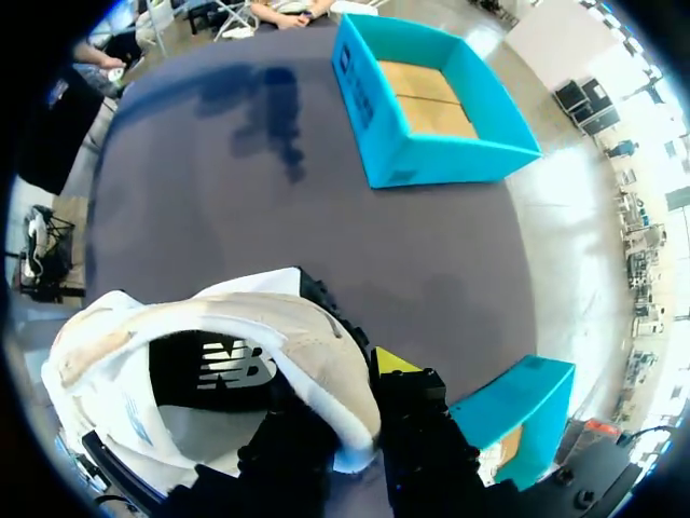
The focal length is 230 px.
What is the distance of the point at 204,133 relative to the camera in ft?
0.947

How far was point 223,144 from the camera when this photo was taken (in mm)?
296

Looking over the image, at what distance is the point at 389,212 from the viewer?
1.136ft

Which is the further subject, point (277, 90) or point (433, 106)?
point (433, 106)

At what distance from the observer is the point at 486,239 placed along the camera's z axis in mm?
387

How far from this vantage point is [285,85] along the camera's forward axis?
1.082 ft

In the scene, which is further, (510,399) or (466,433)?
(510,399)

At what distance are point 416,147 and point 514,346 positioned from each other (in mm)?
440

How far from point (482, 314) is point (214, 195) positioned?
0.501 meters

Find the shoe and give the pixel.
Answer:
(216,356)

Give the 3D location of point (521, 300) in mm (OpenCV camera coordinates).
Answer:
(348, 76, 398)

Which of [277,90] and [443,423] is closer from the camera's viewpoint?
[443,423]

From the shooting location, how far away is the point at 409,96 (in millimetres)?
380

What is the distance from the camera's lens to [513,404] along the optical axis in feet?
0.866

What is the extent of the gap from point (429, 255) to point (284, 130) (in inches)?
12.75

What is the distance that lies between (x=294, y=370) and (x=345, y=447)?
1.36 inches

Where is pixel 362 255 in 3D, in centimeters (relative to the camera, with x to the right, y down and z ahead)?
(0.4, -1.5, 33.0)

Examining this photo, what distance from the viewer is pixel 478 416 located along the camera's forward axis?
0.281 meters
